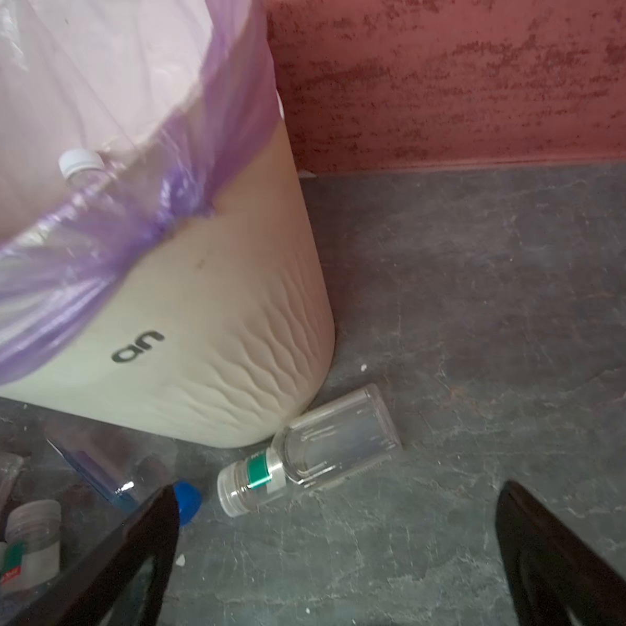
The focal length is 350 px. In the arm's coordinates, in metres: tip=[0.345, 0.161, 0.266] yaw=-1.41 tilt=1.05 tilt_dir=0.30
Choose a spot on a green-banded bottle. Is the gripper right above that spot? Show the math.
Green-banded bottle: at (309, 455)
Where the gripper would land: (396, 530)
Offset right in the picture ≈ -0.070 m
Offset up in the picture ≈ 0.054 m
Picture right, in the arm's axes = (cos(yaw), sin(yaw)) = (cos(-1.41), sin(-1.41)) = (0.160, -0.987)
Picture up, in the arm's axes = (-sin(yaw), cos(yaw)) = (0.987, 0.160)
Move = offset right × picture right + offset up × picture up = -0.070 × (0.160, -0.987) + 0.054 × (0.987, 0.160) = (0.042, 0.078) m
Goal = tip + move = (0.345, 0.161) + (0.042, 0.078) = (0.387, 0.239) m
Length of the move = √(0.042² + 0.078²) = 0.089 m
Lined up (within 0.02 m)? 0.089 ≥ 0.02, so no
